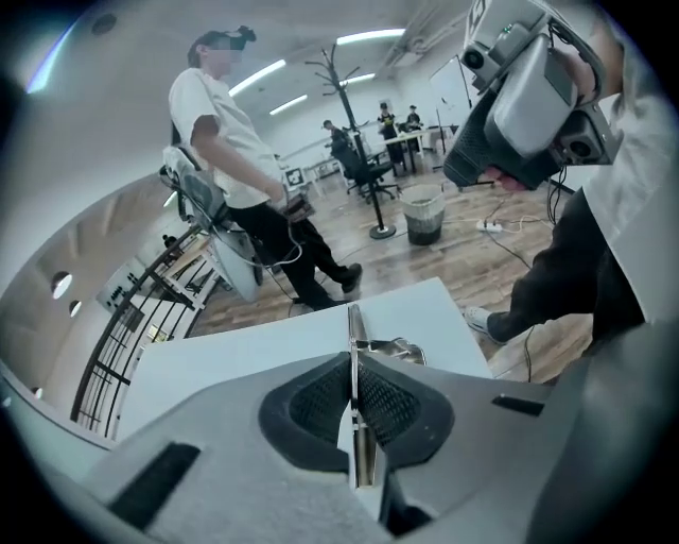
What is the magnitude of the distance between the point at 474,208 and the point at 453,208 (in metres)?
0.242

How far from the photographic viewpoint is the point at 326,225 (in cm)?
221.1

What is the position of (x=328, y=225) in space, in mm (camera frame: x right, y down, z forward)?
(-219, -639, 2191)

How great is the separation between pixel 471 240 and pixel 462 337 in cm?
146.5

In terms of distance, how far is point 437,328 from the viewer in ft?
0.459

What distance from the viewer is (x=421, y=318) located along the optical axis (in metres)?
0.154

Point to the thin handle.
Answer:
(354, 328)

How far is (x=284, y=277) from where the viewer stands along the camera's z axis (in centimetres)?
161.8

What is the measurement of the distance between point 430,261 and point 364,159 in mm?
997

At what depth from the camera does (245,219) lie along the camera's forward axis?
56.2cm

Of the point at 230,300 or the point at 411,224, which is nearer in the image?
the point at 411,224

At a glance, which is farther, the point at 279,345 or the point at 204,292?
the point at 204,292

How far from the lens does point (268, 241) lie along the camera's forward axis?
654 millimetres

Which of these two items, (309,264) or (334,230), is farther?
(334,230)

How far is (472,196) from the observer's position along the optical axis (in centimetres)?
158.4

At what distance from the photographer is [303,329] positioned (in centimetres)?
19.6

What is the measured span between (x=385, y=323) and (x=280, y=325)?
145mm

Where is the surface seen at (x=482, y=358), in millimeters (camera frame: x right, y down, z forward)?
(121, 76, 104)
